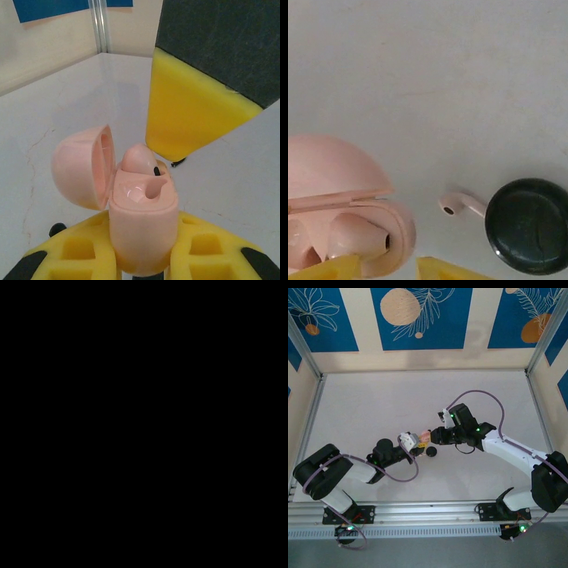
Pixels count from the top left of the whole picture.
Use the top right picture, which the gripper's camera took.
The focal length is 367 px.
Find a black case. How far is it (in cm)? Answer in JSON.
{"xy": [535, 226], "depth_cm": 18.0}
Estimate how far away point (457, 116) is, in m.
0.232
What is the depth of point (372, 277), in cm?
9.9
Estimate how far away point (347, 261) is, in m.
0.085
